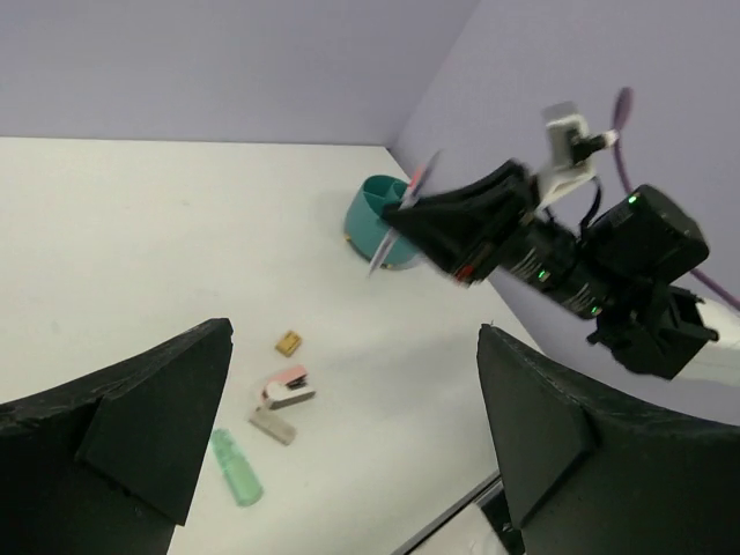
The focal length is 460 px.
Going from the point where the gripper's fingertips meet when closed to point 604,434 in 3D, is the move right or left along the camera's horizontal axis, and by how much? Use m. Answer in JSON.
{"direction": "right", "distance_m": 0.042}

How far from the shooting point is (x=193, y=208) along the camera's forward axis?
0.68m

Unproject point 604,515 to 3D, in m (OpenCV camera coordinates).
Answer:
(0.036, 0.036, 0.069)

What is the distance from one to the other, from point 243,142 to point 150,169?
197 mm

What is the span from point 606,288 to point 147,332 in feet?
1.60

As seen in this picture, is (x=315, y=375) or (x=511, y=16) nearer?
(x=315, y=375)

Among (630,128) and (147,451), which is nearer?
(147,451)

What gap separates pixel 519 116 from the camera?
0.85 meters

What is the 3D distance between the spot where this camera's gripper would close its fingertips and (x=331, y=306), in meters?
0.54

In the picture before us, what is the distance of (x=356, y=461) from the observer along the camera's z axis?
55.0cm

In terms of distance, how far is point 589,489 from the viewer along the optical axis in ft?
0.24

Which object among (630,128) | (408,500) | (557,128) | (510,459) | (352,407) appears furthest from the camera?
(630,128)

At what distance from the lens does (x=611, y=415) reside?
73 millimetres

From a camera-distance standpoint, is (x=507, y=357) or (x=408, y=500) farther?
(x=408, y=500)

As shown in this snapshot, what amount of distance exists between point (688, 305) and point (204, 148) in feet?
2.38

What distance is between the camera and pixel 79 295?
20.47 inches

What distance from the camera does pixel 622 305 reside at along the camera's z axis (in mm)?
379

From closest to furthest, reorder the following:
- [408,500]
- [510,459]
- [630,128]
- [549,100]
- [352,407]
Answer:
[510,459]
[408,500]
[352,407]
[630,128]
[549,100]

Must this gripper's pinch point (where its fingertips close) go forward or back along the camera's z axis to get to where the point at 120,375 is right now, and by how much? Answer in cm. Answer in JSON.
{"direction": "back", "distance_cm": 5.5}

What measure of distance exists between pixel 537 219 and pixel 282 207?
505 mm

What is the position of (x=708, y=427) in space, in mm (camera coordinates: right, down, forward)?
(49, 21, 65)

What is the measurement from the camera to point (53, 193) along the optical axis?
1.928 feet

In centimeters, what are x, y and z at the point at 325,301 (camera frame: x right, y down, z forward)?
(-6.7, 2.9, 68.8)

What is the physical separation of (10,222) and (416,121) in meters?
0.79

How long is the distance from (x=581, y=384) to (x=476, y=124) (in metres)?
0.91

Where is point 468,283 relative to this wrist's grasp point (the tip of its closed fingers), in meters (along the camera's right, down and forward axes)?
(0.092, -0.015, 0.245)

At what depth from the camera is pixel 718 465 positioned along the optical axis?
0.05 meters
